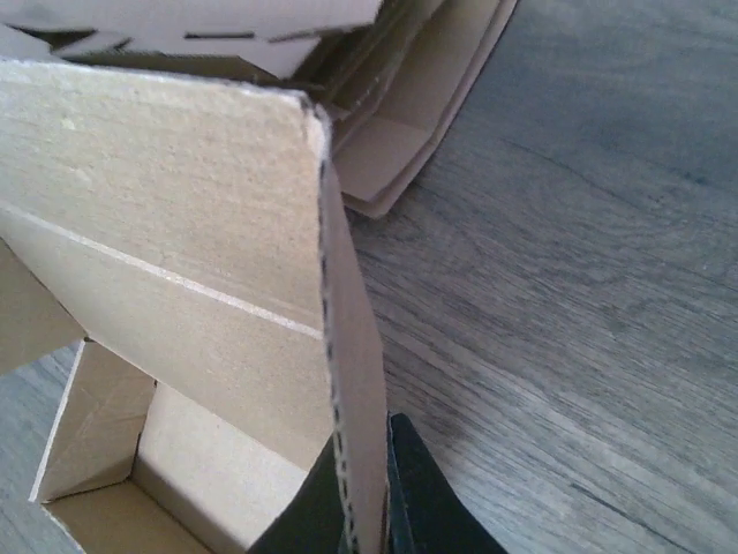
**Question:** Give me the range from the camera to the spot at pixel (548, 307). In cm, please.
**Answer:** About 22.3 cm.

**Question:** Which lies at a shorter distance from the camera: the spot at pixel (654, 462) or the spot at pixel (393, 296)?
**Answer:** The spot at pixel (654, 462).

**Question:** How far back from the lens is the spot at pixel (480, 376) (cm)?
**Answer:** About 22.5 cm.

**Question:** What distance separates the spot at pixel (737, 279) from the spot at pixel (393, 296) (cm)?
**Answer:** About 16.0 cm.

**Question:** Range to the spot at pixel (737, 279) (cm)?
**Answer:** About 20.2 cm.

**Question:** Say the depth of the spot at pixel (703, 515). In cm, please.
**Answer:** About 18.7 cm.

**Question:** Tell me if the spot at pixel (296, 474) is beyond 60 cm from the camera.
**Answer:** No.

